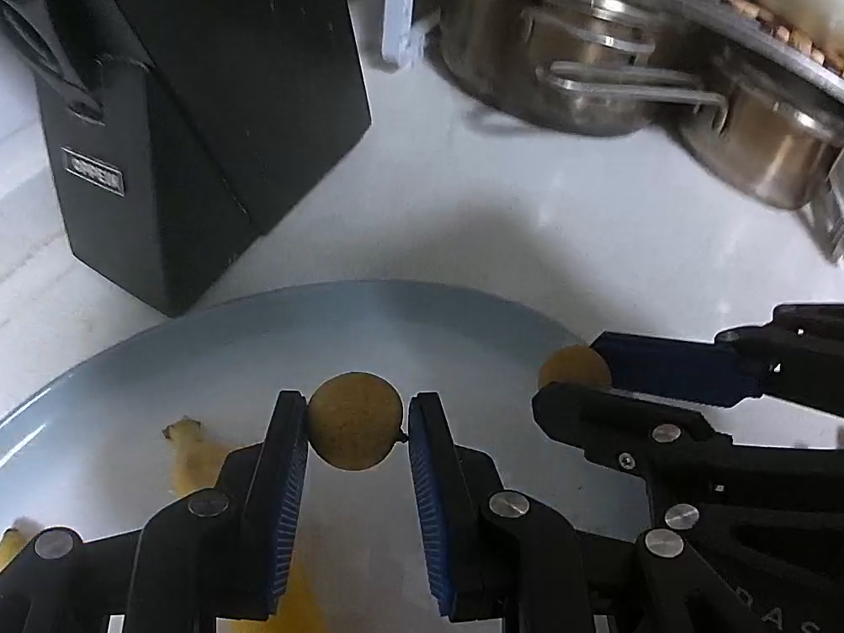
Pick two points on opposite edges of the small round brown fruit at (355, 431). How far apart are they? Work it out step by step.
Real size ≈ 2.2 cm
Endpoints: (355, 372), (355, 470)
Size in pixels = 470 - 372 = 98 px
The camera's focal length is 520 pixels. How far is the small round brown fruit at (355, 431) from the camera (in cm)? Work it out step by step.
Depth = focal length · real size / size in pixels = 520 · 2.2 / 98 = 11.7 cm
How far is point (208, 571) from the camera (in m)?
0.063
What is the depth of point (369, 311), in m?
0.207
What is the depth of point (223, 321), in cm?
19.7
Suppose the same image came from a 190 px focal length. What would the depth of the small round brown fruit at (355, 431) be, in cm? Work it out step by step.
Depth = focal length · real size / size in pixels = 190 · 2.2 / 98 = 4.3 cm
